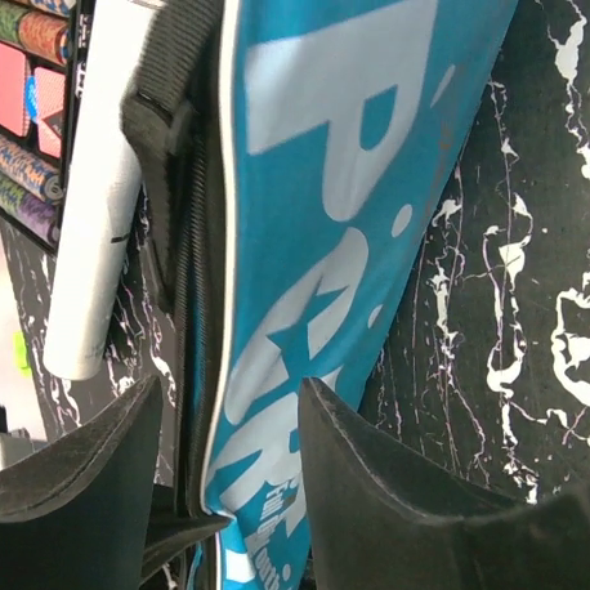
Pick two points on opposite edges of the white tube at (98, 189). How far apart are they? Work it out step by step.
Actual size ~ 6.4 cm
Endpoints: (68, 185), (137, 195)
Apparent size = sqrt((137 - 68)**2 + (195 - 185)**2) = 70 px
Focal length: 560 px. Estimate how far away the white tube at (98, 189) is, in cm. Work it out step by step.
Depth = focal length * actual size / apparent size = 560 * 6.4 / 70 = 51.2 cm
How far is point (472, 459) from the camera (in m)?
0.37
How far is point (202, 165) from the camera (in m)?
0.15
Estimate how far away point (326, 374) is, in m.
0.31
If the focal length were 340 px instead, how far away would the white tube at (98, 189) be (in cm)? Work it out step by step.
Depth = focal length * actual size / apparent size = 340 * 6.4 / 70 = 31.1 cm
